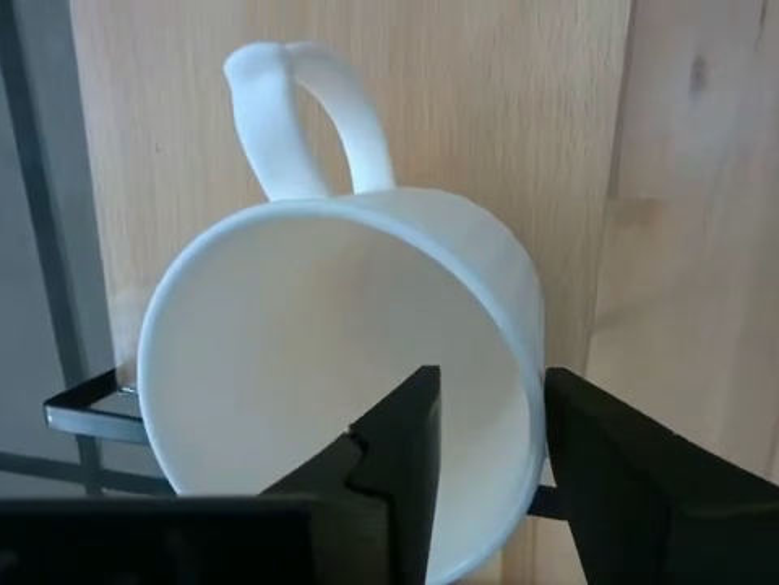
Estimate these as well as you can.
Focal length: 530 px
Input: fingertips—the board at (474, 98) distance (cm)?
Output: The gap is 12 cm.
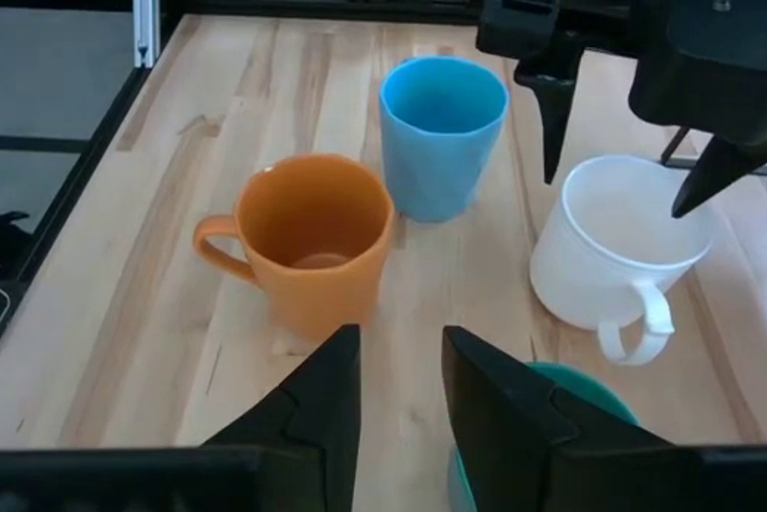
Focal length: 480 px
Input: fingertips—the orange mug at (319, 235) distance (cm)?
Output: The gap is 22 cm.
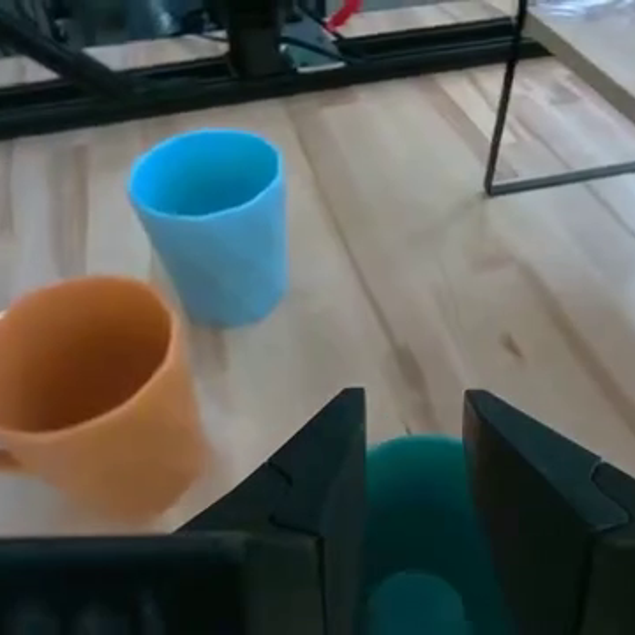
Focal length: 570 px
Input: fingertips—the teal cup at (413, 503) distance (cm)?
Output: The gap is 12 cm.
